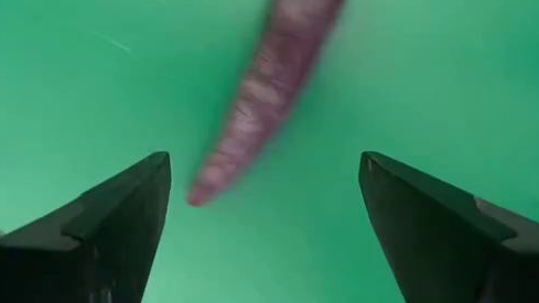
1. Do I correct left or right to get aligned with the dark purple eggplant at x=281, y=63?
right
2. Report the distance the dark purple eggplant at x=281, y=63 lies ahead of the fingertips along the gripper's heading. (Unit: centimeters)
8.2
